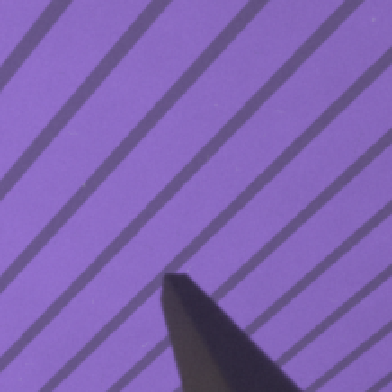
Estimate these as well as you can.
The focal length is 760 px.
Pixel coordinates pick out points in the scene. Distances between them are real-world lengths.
### I want to know how far the point at (357, 358) is from the point at (139, 353). A rough figure will do.
~14 cm

### Not the pixel distance, the real one: how far is the point at (81, 385) from the point at (391, 362)? A rough figure will do.
~20 cm

### depth from camera for the point at (391, 362)
A rough figure will do.
~55 cm

### Quick one: depth of the point at (139, 353)? A rough figure will do.
~48 cm

### What's the camera depth reading for the point at (81, 385)? A rough figure will do.
~48 cm

### Depth of the point at (357, 358) from the viewer? A rough figure will do.
~54 cm

